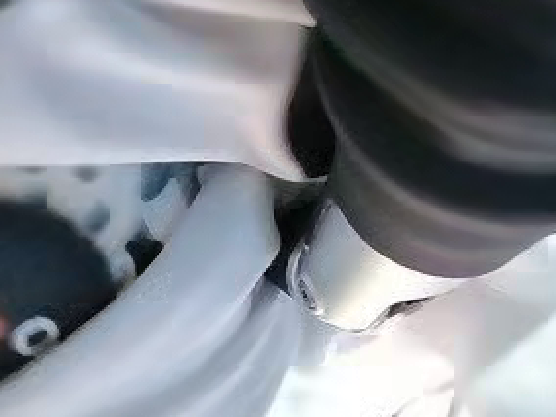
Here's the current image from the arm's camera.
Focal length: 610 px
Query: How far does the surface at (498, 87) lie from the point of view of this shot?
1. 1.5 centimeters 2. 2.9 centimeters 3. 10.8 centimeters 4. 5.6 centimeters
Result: 4
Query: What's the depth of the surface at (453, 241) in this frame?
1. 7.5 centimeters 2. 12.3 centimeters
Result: 1
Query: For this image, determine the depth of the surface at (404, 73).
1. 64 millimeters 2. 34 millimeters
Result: 1
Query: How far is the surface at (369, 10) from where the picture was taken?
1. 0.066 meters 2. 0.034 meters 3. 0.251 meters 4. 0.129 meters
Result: 1
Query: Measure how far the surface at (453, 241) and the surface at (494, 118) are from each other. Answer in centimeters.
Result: 2.0 centimeters
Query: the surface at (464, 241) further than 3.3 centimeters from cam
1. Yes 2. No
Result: 1
